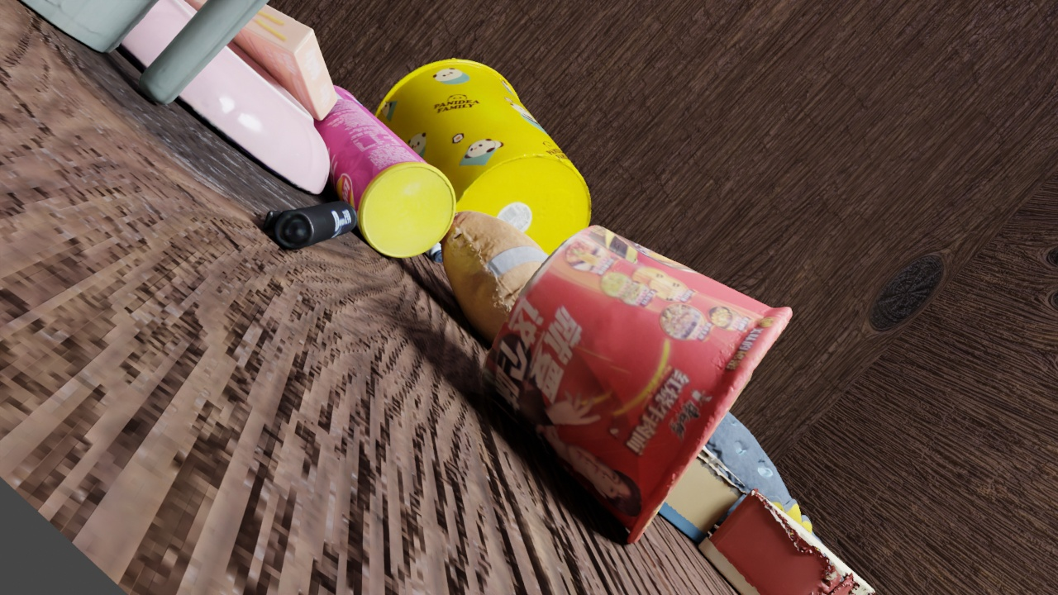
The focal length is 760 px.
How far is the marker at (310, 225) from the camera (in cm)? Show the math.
Edge pixels: (263, 229), (356, 215)
Real size across the line of sight: about 4.8 cm
Size in the image = sqrt((356 - 263)^2 + (229 - 215)^2) = 94 px
Depth = focal length * real size / size in the image = 760 * 4.8 / 94 = 38.8 cm
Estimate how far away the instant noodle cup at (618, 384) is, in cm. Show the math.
Edge pixels: (784, 308), (628, 542)
Real size across the line of sight: about 14.4 cm
Size in the image = sqrt((784 - 628)^2 + (542 - 308)^2) = 281 px
Depth = focal length * real size / size in the image = 760 * 14.4 / 281 = 38.9 cm
